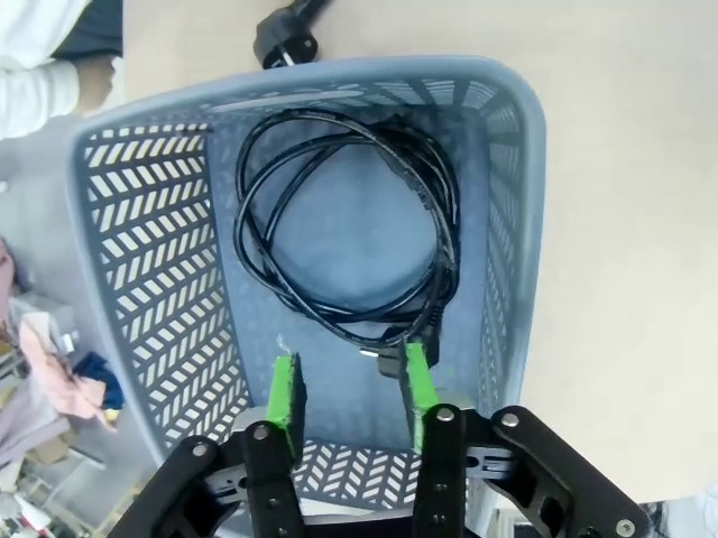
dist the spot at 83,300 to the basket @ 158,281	195.5 cm
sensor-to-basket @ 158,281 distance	24.9 cm
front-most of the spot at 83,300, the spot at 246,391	the spot at 246,391
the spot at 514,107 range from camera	12.0 cm
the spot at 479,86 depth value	13.5 cm
